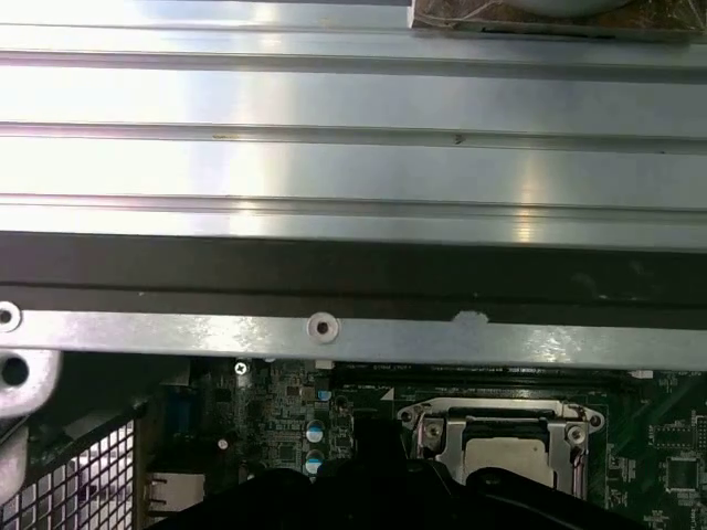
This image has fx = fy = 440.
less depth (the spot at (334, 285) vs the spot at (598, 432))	the spot at (334, 285)
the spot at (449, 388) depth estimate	8.5 in
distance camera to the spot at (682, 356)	2.7 in
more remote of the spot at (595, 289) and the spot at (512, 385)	the spot at (512, 385)
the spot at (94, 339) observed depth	2.7 in
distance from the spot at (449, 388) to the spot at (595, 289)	6.2 in
